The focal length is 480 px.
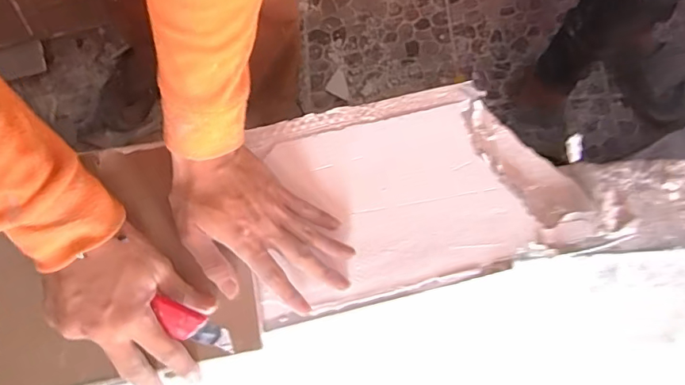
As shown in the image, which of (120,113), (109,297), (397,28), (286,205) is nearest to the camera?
(109,297)

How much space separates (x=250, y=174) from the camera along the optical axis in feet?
1.435

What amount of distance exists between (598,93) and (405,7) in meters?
0.467

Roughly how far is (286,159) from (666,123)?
36.47 inches

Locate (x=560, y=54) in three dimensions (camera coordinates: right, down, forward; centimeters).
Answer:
(39.8, -25.3, 87.4)

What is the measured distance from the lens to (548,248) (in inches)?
18.34

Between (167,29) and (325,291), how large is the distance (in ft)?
0.850

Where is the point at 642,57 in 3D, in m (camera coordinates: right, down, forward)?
(0.636, -0.286, 1.012)

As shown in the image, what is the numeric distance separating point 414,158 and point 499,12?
0.764 m

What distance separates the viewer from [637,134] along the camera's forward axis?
1.041 m

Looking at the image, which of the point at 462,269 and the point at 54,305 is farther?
the point at 462,269

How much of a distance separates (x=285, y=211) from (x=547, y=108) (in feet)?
2.386

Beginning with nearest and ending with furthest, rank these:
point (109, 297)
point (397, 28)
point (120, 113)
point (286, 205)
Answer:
point (109, 297)
point (286, 205)
point (120, 113)
point (397, 28)

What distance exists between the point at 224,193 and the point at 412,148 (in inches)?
7.91

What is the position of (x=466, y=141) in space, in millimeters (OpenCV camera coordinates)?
(131, -54, 504)

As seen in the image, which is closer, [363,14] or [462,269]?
[462,269]

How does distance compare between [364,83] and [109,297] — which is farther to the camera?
[364,83]

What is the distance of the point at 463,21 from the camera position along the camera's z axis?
1.097 meters

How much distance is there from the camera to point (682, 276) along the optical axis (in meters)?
0.493

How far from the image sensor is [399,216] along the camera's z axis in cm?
47.9

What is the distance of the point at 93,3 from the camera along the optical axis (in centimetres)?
100.3

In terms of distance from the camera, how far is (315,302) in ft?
1.466

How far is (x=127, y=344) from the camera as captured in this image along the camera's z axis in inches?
14.70
